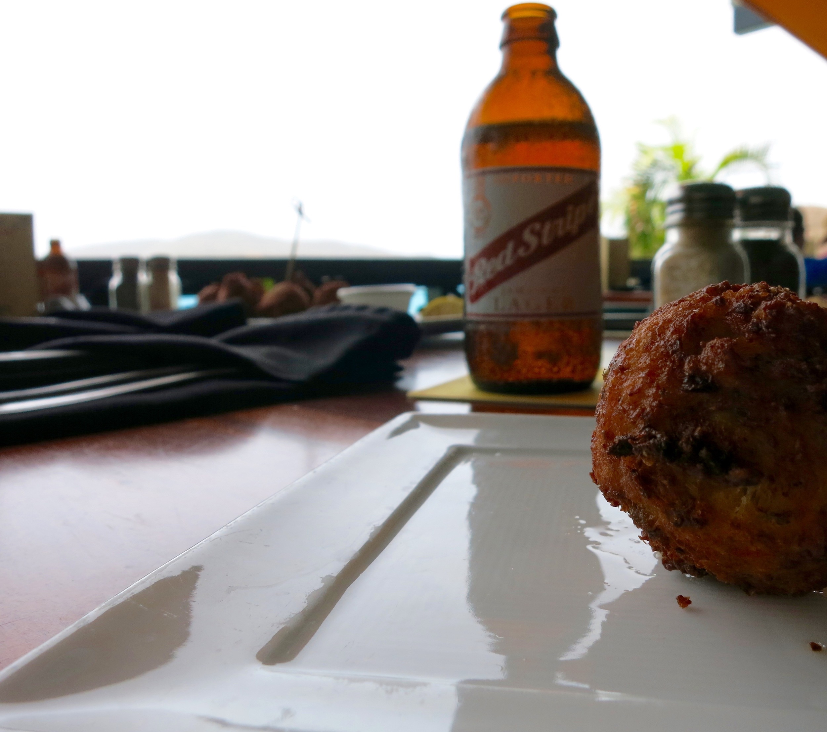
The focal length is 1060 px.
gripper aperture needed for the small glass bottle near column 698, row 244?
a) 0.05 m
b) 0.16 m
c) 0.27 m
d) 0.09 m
a)
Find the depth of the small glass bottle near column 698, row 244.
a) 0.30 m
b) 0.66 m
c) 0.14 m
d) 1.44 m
b)
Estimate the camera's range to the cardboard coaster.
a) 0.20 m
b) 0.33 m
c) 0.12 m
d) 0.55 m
d)
